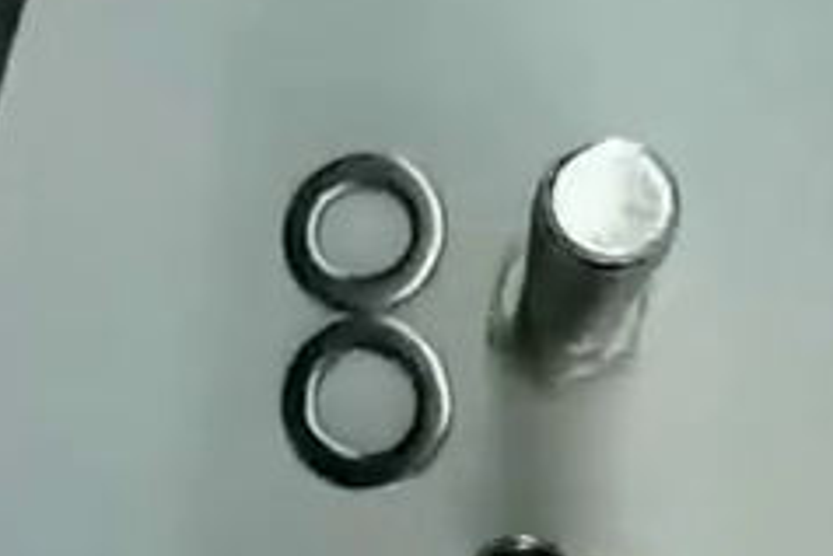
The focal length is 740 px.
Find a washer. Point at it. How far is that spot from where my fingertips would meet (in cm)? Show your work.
Where the fingertips would meet: pixel (549, 554), depth ≈ 12.8 cm
Washer: pixel (355, 333), depth ≈ 15.7 cm
Forward = object depth − fingertip depth = 15.7 − 12.8 = 2.9 cm
Right of the fingertips ≈ -4.0 cm
Down from the fingertips ≈ -3.8 cm
Total distance = √(forward² + right² + down²) = √(2.9² + (-4.0)² + (-3.8)²) = 6.2 cm
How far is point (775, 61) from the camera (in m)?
0.178
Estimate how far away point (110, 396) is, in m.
0.154
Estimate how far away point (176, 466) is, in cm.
14.9
